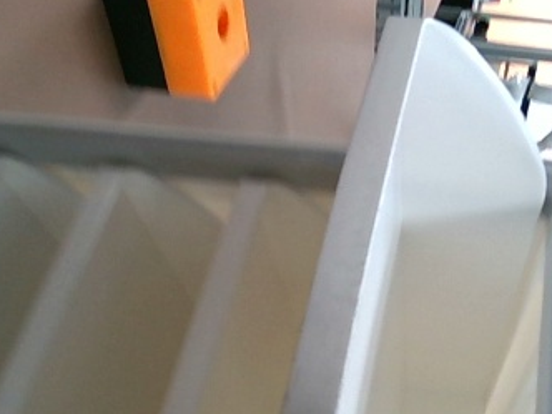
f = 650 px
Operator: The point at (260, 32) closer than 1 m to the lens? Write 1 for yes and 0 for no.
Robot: 1
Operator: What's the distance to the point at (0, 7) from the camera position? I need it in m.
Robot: 0.342 m
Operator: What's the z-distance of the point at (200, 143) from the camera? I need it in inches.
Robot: 11.4 in
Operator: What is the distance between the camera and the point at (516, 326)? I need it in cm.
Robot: 28.6 cm
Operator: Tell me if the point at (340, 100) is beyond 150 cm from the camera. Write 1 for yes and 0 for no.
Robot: 0
